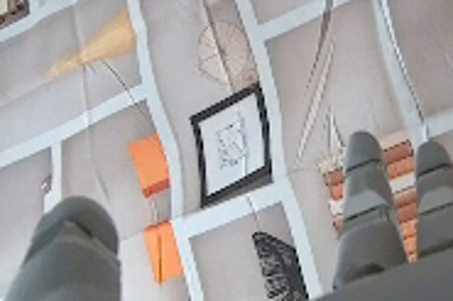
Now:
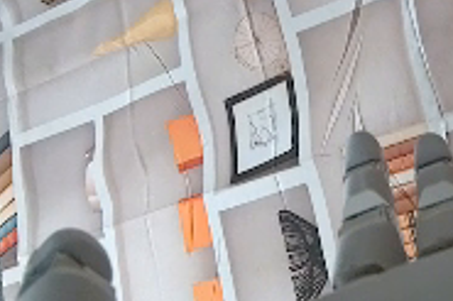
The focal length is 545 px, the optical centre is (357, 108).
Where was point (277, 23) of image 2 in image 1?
[243, 31]
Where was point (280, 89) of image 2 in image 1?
[249, 102]
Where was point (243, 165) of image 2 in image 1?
[212, 186]
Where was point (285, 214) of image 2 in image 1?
[260, 236]
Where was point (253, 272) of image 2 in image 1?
out of view
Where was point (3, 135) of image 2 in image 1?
out of view
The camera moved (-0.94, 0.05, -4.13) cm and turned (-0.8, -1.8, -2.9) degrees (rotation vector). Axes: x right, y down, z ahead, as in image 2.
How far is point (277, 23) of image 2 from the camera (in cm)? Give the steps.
Same point in image 1: (243, 31)
Lens distortion: small, but non-square pixels can throw off triangulation
Estimated depth ≈ 68.1 cm
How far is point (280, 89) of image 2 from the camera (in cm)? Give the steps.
Same point in image 1: (249, 102)
Lens distortion: small
Corrected for the turn = (249, 102) rotated by (0.8, 1.8, 2.9) degrees = (267, 89)
Parallax in x = 267 - 280 = -13 px
Pixels from centre = 267 - 357 = -90 px
Depth = (focal length * move right - pixels from centre * move ahead) / parallax = (545 * (-0.94) - (-90) * (-4.13)) / (-13) = (-512.3 - 371.7) / (-13) = -884 / (-13) = 68.0 cm
